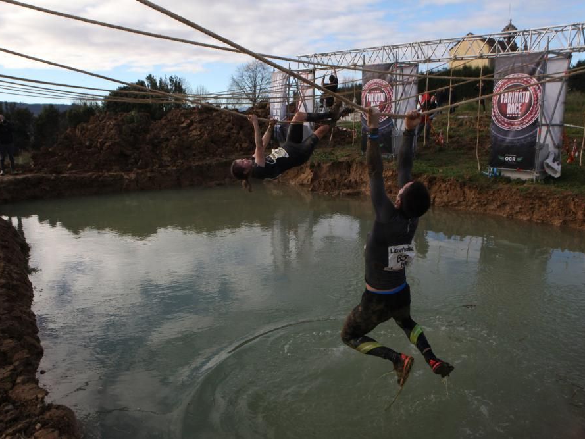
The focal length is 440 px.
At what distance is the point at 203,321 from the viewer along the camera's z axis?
19.3ft

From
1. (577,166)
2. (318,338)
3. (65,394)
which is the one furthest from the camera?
(577,166)

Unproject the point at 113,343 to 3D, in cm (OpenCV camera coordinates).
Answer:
(-220, 153, 539)

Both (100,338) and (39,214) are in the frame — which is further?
(39,214)

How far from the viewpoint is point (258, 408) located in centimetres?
403

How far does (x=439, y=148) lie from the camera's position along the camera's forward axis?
1658cm

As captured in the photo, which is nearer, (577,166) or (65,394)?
(65,394)

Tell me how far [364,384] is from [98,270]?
5.79m

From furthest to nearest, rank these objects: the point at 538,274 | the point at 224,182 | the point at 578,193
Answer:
the point at 224,182
the point at 578,193
the point at 538,274

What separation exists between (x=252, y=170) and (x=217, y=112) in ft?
66.6

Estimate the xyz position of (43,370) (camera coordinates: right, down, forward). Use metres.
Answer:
(-2.76, 1.67, 4.85)

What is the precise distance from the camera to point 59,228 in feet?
38.6

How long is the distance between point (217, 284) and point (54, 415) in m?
3.86

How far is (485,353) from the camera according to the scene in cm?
488

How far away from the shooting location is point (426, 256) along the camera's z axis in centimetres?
851

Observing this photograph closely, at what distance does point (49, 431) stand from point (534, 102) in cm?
1275

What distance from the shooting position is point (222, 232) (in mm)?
10764

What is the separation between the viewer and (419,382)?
433 centimetres

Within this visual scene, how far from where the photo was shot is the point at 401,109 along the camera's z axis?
50.1ft

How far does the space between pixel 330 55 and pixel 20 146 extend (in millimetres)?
18317

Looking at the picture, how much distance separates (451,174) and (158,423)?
1194 cm

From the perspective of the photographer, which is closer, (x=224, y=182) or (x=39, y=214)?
(x=39, y=214)

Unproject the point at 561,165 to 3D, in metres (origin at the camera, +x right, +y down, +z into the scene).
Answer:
(7.83, -1.57, 12.84)
